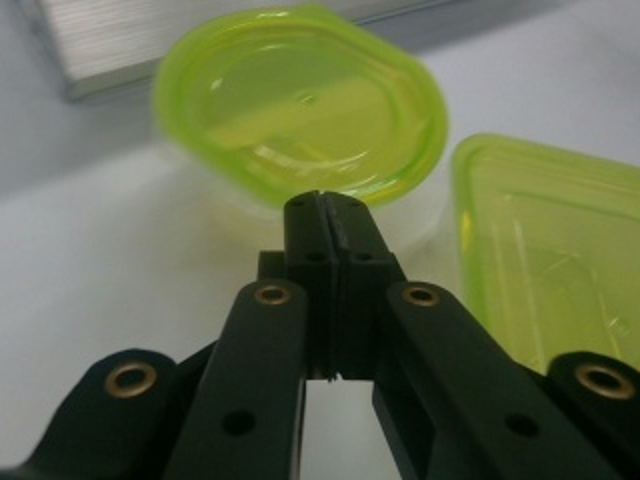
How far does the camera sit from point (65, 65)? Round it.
Approximately 20 cm.
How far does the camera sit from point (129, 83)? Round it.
Approximately 22 cm.
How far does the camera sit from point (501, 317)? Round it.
Approximately 20 cm.
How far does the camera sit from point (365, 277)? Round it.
Approximately 9 cm.
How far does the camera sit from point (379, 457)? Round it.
Approximately 16 cm.
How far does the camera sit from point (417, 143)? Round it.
Approximately 20 cm.
